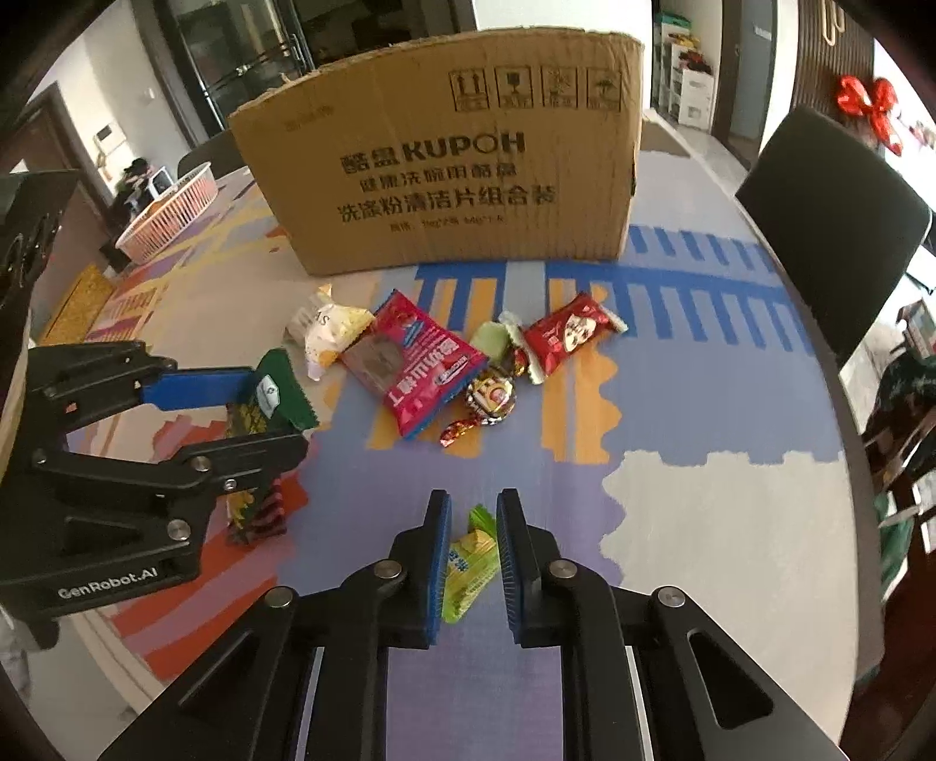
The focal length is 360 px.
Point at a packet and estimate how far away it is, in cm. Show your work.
Pixel: (414, 363)
Endpoints: (379, 396), (440, 326)
Span in the image = √((440 - 379)² + (396 - 326)²) = 93 px
Actual span ≈ 4.8 cm
Depth = focal length · actual span / span in the image = 360 · 4.8 / 93 = 18.6 cm
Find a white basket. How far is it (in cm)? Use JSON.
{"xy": [199, 196], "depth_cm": 44.4}
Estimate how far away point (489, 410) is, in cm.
16.2
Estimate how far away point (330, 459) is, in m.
0.18
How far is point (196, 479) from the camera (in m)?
0.08
